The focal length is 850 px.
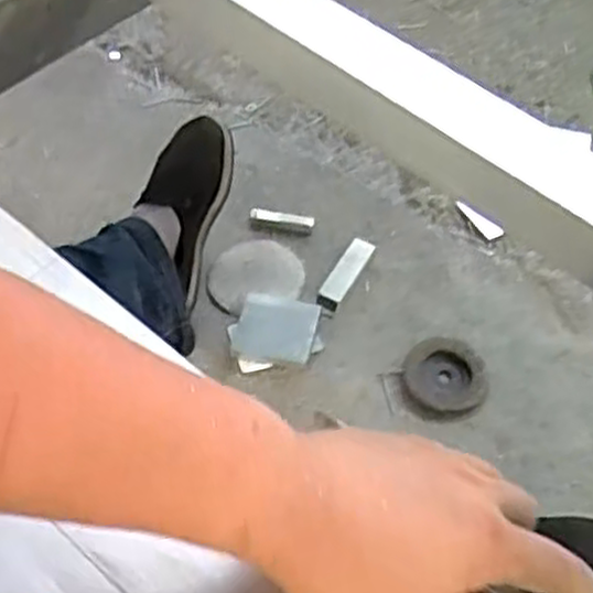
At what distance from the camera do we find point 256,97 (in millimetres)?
1247

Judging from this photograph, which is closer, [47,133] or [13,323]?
[13,323]

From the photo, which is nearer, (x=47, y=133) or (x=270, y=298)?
(x=270, y=298)

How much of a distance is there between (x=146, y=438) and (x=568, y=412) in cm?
76.4

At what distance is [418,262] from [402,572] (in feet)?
2.626

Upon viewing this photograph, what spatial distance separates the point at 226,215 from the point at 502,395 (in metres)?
0.417

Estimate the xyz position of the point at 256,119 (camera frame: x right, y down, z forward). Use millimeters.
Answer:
(-59, -260, 1255)

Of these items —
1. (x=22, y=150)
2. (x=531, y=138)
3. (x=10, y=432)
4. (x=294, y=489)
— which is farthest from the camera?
(x=22, y=150)

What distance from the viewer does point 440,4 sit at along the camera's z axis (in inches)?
56.22

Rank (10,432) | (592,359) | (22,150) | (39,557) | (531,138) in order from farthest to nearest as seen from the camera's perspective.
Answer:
(22,150) > (592,359) > (531,138) > (39,557) > (10,432)

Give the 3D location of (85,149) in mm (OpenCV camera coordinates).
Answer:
(-289, -201, 1176)

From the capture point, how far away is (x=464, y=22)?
1.415 meters

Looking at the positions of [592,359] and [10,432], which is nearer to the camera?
[10,432]

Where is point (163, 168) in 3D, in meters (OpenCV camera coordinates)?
(-0.167, -0.161, 1.077)

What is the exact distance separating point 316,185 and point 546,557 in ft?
2.875

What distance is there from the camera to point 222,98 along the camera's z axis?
1.245 metres

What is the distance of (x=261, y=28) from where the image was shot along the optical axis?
24.05 inches

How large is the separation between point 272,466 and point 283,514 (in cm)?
1.7

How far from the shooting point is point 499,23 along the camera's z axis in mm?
1420

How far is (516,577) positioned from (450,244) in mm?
810

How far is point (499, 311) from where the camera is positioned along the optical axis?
104.9 cm

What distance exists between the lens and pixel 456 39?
140.4 cm

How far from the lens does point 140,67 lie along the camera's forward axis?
4.261ft
